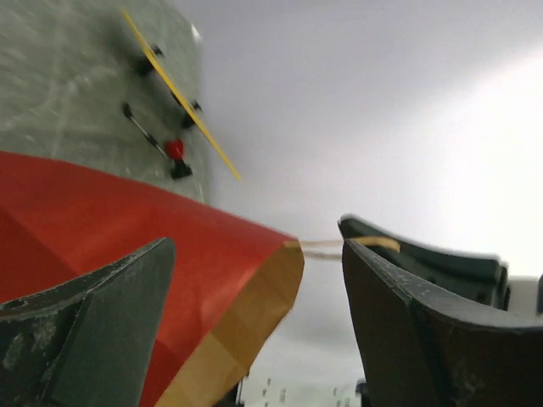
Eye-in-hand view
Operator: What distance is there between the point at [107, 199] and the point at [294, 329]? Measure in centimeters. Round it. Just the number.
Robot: 65
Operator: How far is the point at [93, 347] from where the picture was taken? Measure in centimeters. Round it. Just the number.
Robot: 8
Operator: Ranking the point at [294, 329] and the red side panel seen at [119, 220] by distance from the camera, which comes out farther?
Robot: point at [294, 329]
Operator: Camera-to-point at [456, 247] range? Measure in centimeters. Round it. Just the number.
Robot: 68
